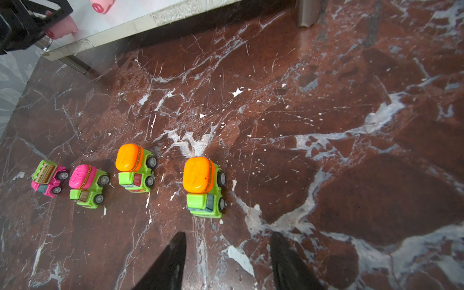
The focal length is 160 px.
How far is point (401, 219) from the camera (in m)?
0.110
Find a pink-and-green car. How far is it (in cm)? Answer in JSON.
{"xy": [89, 178], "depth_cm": 21.2}
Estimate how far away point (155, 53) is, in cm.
28.5
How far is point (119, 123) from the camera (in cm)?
26.5
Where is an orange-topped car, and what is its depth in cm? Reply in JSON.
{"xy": [203, 179], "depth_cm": 13.6}
